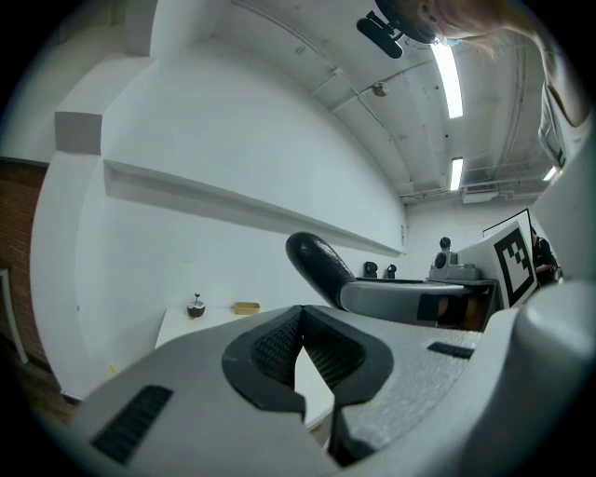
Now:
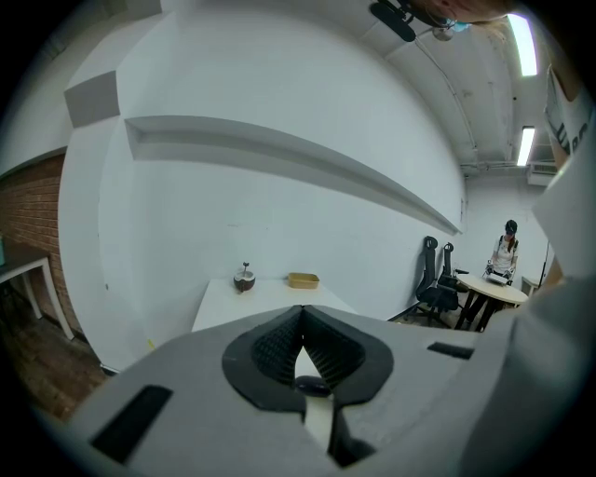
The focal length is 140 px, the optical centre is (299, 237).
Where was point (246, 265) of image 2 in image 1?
[197, 296]
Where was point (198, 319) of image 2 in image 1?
[160, 335]
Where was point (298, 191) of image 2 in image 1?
[242, 234]
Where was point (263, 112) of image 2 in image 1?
[214, 172]
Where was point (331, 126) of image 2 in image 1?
[269, 183]
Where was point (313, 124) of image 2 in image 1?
[254, 182]
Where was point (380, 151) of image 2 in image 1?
[312, 199]
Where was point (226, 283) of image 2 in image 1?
[181, 311]
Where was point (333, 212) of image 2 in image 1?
[272, 250]
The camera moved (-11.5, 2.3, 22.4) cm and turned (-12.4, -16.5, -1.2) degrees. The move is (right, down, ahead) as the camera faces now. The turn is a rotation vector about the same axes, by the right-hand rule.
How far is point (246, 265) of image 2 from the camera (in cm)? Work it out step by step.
Same point in image 1: (197, 296)
Lens distortion: too large to triangulate
Depth by eye ≈ 69.3 cm
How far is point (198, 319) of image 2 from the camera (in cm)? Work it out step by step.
Same point in image 1: (160, 335)
Lens distortion: too large to triangulate
Depth by eye ≈ 37.2 cm
